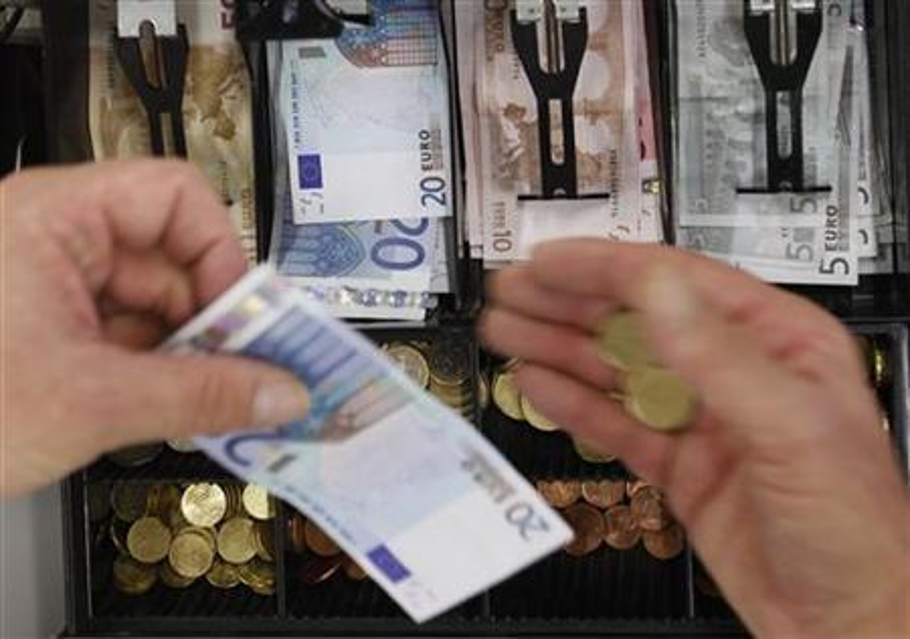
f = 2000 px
the euro banknote at (x=375, y=453) estimated length = 119 millimeters
grip width for the gold colored coin at (x=660, y=399) = 23 millimeters
true length of the copper colored coin at (x=583, y=528) = 23 millimeters
the copper colored coin at (x=583, y=528) depth from viewpoint = 927 millimeters
